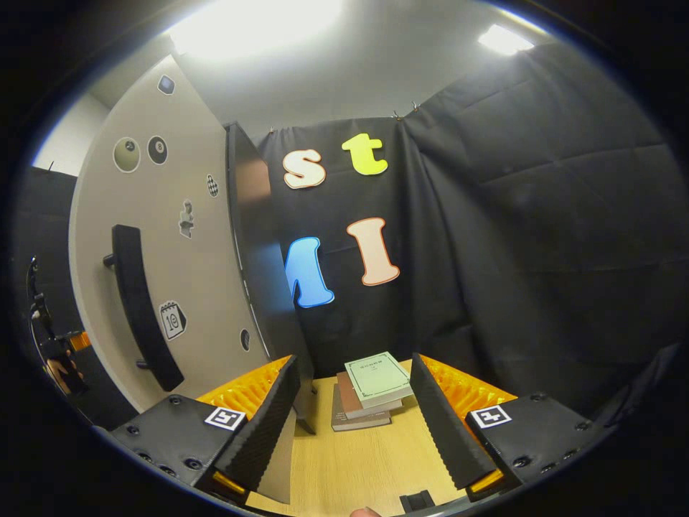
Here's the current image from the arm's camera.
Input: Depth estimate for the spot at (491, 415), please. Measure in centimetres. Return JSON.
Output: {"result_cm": 5.5}
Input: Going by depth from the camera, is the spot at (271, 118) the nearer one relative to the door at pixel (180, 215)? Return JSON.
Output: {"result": false}
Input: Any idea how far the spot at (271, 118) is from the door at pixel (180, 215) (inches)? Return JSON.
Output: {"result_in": 44.3}
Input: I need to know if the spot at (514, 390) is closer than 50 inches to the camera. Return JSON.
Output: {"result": true}
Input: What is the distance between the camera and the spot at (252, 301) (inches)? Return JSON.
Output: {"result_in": 16.2}
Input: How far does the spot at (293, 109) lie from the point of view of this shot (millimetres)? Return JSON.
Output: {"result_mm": 1016}
